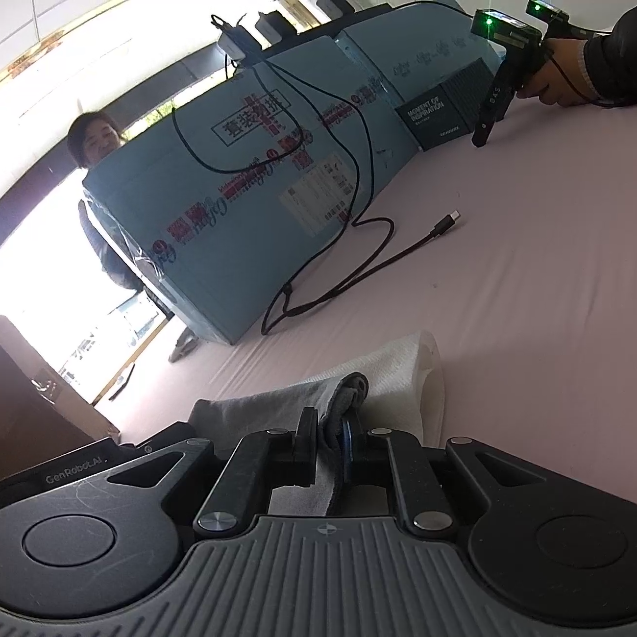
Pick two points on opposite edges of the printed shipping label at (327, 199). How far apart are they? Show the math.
True size ≈ 8.0 cm
Edge pixels: (305, 173), (340, 215)
Apparent size = sqrt((340 - 305)^2 + (215 - 173)^2) = 55 px
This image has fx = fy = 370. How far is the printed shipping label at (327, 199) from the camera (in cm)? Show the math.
Depth = focal length * true size / apparent size = 370 * 8.0 / 55 = 53.8 cm
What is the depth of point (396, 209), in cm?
42.5
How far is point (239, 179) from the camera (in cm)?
44.4
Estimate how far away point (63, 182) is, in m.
2.81
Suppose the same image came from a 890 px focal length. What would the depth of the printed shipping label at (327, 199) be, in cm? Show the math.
Depth = focal length * true size / apparent size = 890 * 8.0 / 55 = 129.5 cm
